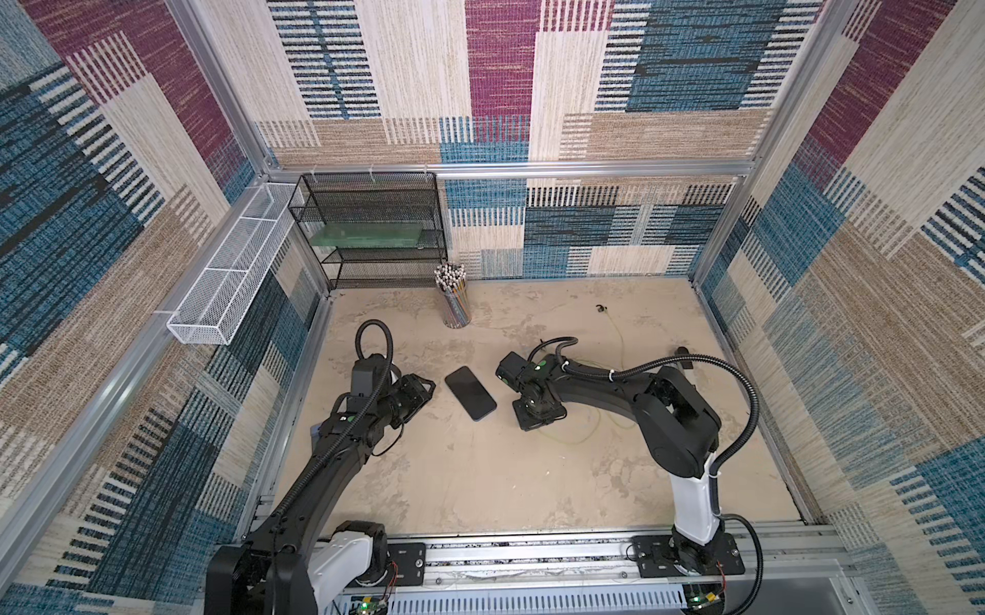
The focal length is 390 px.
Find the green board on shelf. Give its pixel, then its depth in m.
(339, 235), 0.996 m
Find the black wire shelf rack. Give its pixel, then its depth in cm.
(365, 229), 107.5 cm
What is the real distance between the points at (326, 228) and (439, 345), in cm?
43.9
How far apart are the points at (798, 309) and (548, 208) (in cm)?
63.8
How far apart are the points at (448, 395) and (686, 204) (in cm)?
82.9
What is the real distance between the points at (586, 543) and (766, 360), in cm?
63.5
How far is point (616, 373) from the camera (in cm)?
58.9
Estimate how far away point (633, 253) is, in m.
1.206
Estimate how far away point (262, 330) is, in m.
0.945
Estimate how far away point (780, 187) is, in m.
0.903
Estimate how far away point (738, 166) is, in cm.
96.6
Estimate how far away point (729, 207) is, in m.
1.048
